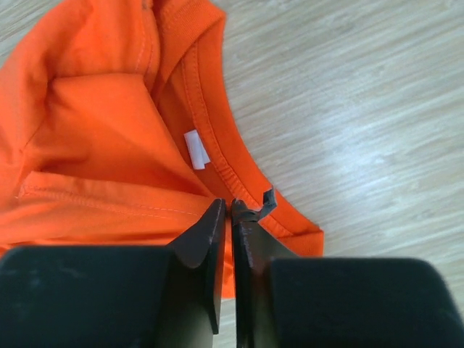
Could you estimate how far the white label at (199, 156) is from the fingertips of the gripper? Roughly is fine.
0.07 m

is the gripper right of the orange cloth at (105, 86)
yes

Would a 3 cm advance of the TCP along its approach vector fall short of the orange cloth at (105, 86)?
yes

